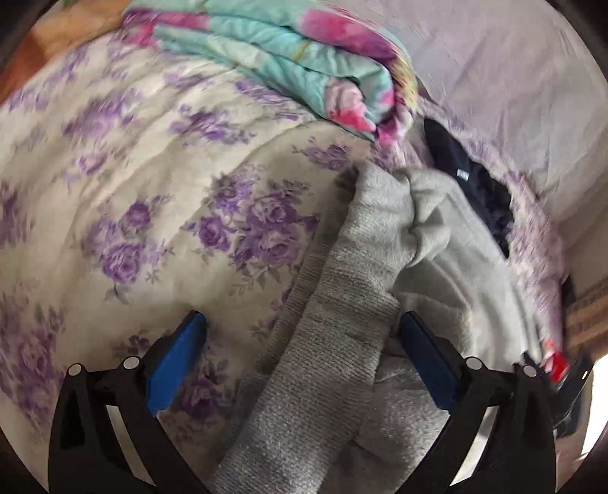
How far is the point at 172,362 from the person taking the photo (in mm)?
70

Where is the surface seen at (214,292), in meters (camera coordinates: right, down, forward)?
(-0.040, 0.020, 0.101)

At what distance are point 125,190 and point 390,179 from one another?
154mm

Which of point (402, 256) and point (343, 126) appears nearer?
point (402, 256)

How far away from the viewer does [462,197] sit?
185mm

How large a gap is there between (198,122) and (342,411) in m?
0.189

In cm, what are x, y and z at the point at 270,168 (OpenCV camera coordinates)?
(-2.1, -5.4, 14.9)

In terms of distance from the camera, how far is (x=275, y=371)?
0.084m

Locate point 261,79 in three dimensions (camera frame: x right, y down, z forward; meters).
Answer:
(-0.043, -0.180, 0.198)

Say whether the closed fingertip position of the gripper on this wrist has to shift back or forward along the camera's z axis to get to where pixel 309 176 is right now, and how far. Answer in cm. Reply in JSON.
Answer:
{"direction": "forward", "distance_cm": 2.8}

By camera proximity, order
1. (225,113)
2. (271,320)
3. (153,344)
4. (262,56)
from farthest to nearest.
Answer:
(262,56) → (225,113) → (271,320) → (153,344)

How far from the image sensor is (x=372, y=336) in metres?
0.092

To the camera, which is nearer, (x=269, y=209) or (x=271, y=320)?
(x=271, y=320)

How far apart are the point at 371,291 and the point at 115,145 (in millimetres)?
170

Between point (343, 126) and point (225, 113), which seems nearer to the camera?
point (225, 113)

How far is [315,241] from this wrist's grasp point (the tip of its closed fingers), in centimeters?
4.0

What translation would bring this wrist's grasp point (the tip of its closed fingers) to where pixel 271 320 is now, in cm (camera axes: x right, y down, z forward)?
(-1.4, -0.1, -2.5)

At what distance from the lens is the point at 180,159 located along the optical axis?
0.119 metres

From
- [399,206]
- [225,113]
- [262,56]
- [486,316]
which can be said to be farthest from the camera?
[486,316]

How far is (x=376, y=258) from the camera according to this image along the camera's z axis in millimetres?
108

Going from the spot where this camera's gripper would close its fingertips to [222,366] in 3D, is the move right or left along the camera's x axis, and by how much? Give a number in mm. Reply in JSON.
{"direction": "left", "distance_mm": 34}

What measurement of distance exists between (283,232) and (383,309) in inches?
2.66

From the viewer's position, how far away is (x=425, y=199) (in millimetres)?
143

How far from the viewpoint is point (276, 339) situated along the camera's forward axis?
10.1 cm

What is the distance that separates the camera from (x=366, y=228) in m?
0.116

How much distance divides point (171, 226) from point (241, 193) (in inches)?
1.80

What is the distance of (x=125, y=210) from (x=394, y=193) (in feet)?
0.494
